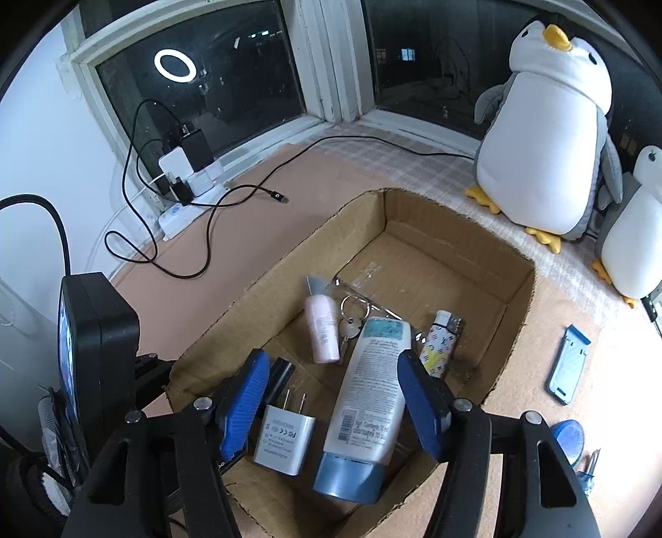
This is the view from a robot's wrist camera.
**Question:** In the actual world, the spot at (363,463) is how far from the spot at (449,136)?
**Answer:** around 48.5 cm

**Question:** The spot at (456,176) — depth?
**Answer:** around 32.5 cm

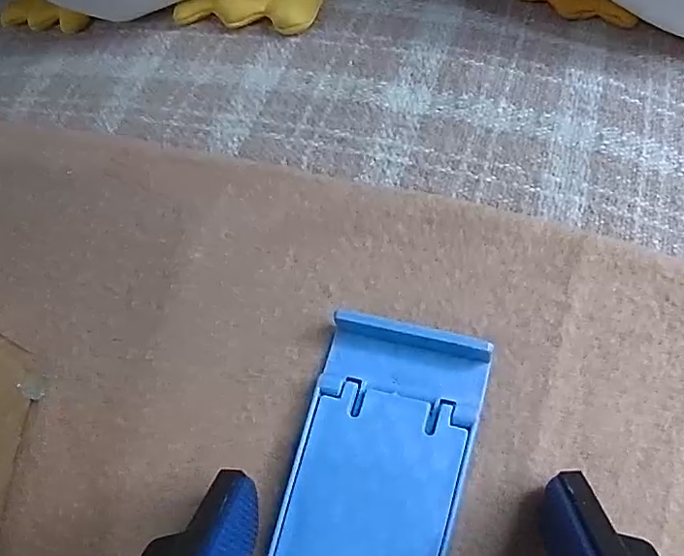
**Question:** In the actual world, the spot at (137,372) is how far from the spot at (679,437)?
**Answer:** around 12.9 cm

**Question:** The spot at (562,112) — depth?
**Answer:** around 15.7 cm

